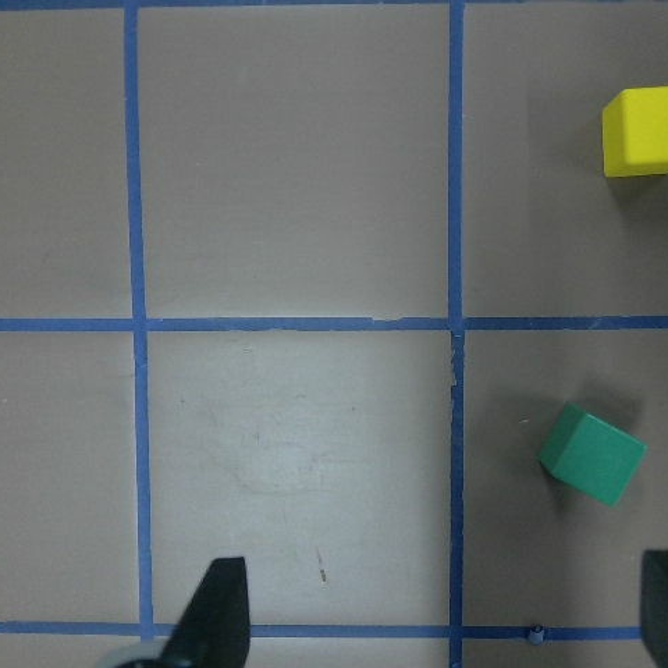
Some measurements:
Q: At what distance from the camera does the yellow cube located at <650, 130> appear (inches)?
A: 16.7 in
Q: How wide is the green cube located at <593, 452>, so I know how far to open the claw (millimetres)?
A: 63 mm
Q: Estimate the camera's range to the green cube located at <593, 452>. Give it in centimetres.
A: 43.5 cm
